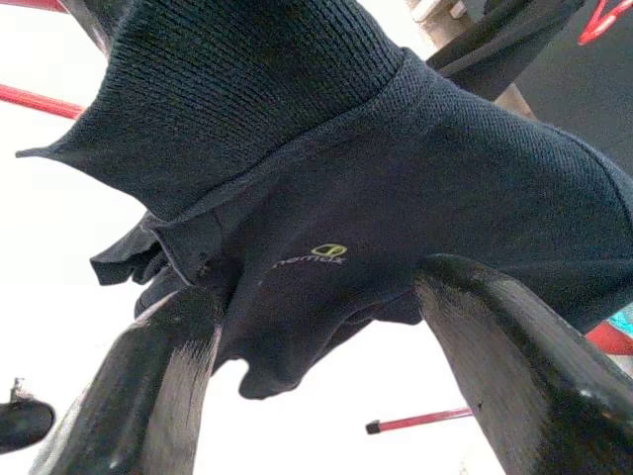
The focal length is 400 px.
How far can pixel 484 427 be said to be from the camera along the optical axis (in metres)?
0.075

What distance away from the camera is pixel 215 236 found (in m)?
0.146

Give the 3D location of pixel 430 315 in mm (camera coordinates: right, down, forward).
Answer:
(28, 19, 95)

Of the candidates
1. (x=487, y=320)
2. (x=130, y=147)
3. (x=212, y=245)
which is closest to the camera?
(x=487, y=320)

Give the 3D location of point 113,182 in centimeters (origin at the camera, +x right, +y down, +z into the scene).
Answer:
(-5.3, -1.4, 10.3)

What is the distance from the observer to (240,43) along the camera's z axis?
7.5cm

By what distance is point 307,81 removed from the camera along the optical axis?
0.264ft

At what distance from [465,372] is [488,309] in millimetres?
18

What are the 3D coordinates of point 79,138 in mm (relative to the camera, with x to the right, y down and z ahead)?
(-51, -21, 86)

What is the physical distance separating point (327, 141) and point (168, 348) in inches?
2.19

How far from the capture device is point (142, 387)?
2.38 inches

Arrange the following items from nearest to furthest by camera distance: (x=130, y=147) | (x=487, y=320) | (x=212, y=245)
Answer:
(x=487, y=320), (x=130, y=147), (x=212, y=245)

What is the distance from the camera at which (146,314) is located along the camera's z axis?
0.252 feet

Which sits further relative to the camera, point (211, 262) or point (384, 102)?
point (211, 262)

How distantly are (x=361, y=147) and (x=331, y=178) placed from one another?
1.4cm

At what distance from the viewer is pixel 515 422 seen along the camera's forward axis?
65 mm

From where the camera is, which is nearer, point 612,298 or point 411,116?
point 411,116

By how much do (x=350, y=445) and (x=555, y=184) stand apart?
32.11 inches

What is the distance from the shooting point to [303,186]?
11.2cm

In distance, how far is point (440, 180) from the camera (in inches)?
4.51

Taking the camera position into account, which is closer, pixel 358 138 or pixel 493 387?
pixel 493 387

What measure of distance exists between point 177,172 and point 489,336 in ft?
0.265
